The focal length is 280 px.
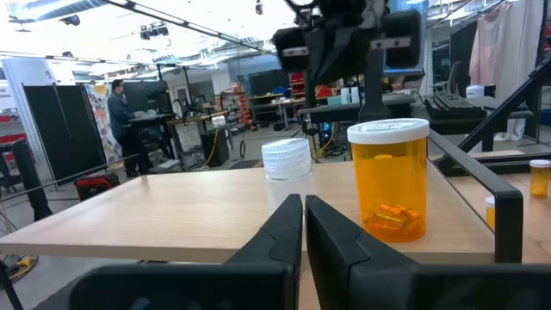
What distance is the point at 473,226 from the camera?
165mm

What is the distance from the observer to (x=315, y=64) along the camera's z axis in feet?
1.112

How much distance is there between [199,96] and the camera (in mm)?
4630

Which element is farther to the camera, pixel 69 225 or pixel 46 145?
pixel 46 145

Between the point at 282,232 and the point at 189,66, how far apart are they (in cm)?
494.7

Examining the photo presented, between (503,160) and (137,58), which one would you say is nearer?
(503,160)

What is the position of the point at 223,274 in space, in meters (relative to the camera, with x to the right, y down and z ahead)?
(-0.007, 0.014, 0.034)

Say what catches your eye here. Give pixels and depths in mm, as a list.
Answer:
- orange bottle (392,181): 160 mm

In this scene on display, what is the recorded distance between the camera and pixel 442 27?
405.5cm

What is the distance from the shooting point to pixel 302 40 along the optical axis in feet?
1.248

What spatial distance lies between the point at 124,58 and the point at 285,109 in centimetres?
278.3

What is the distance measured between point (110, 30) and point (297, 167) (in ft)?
16.578

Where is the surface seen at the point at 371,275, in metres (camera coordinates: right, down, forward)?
(0.017, 0.021, 0.049)

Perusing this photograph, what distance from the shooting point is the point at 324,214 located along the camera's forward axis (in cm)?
8.4

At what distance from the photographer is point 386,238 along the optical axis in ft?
0.553

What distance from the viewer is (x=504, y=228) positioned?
13.2 cm

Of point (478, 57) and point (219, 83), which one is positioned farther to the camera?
point (219, 83)

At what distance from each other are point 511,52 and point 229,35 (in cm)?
380.5
